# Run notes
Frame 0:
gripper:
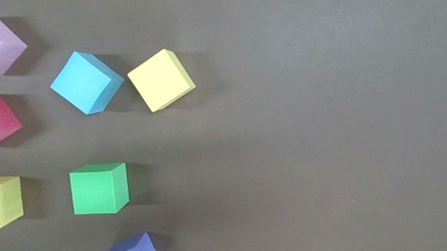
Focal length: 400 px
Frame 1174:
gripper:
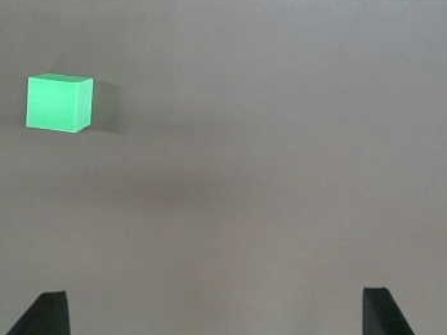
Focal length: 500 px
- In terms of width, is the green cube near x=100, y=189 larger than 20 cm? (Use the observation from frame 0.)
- No.
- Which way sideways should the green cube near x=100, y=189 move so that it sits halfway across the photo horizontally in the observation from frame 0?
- Right.
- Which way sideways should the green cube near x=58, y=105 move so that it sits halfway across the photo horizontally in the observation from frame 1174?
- Right.
